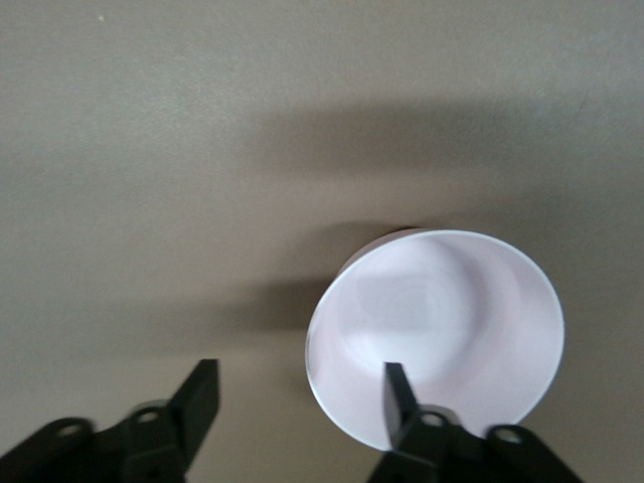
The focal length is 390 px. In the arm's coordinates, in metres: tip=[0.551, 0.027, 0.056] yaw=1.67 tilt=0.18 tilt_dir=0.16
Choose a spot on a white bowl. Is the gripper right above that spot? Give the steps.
White bowl: at (450, 304)
Where the gripper would land: (305, 329)
Error right in the picture ~ 0.080 m
Error up in the picture ~ 0.015 m
Picture right, in the arm's axes = (cos(yaw), sin(yaw)) = (cos(1.67), sin(1.67)) = (-0.099, 0.995)
Picture up, in the arm's axes = (-sin(yaw), cos(yaw)) = (-0.995, -0.099)
Move = error right * picture right + error up * picture up = 0.080 * (-0.099, 0.995) + 0.015 * (-0.995, -0.099) = (-0.023, 0.078) m
New position = tip + move = (0.551, 0.027) + (-0.023, 0.078) = (0.528, 0.105) m
Distance to move = sqrt((-0.023)**2 + 0.078**2) = 0.081 m
Lined up (within 0.02 m)? 0.081 >= 0.02, so no
